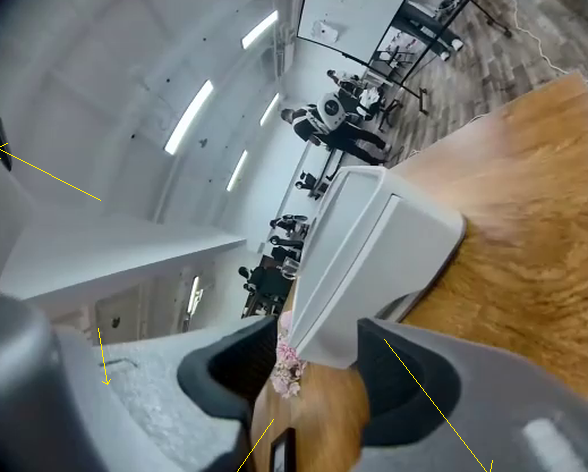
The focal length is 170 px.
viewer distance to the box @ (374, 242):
101 mm.
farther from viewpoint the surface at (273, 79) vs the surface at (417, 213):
The surface at (273, 79).
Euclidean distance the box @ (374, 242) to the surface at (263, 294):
2209 mm.
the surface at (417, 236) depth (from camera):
94 mm.
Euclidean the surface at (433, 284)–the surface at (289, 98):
7196 mm.
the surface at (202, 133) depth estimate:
3373 mm.
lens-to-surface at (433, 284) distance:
107 mm.
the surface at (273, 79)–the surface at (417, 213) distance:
6769 mm.
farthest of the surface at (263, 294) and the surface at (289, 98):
The surface at (289, 98).
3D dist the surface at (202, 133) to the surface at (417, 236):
4579 mm.
